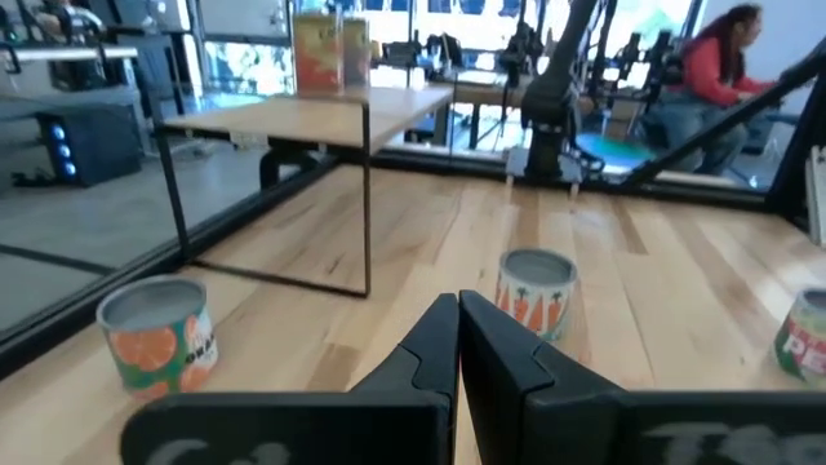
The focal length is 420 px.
### How far the fingers are from the can near [152, 317]?
approximately 27.3 centimeters

